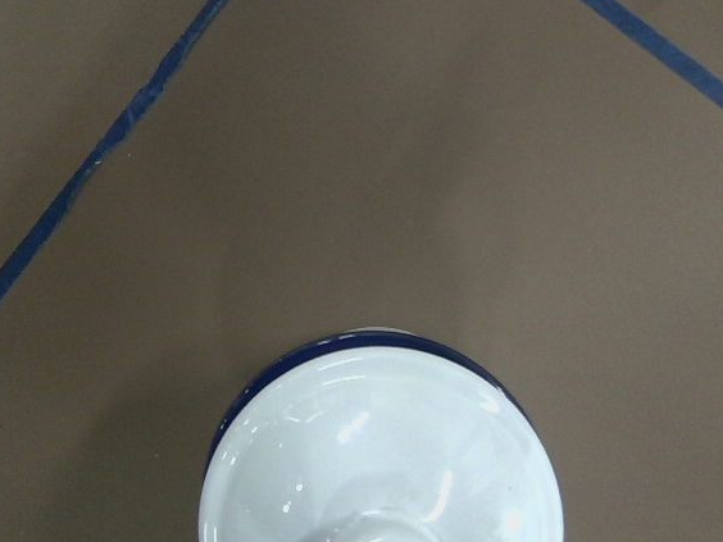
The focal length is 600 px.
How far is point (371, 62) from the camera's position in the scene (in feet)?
0.930

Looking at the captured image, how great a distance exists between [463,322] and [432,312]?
0.050 feet

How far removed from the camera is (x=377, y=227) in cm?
28.3

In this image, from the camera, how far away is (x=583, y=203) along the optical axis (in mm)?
280

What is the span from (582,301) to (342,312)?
0.366ft

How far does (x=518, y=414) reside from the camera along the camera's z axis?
0.560 ft

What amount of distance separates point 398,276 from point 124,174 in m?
0.140

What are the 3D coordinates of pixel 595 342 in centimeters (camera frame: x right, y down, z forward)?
(10.8, 3.3, 28.0)

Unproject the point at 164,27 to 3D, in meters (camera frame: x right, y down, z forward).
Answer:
(-0.095, -0.117, 0.286)

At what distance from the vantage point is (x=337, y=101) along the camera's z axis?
284mm

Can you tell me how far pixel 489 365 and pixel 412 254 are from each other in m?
0.063

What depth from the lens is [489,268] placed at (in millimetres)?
281

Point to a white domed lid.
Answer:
[381, 461]

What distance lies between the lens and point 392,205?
28.2 centimetres

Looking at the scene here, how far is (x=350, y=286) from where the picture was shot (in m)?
0.282
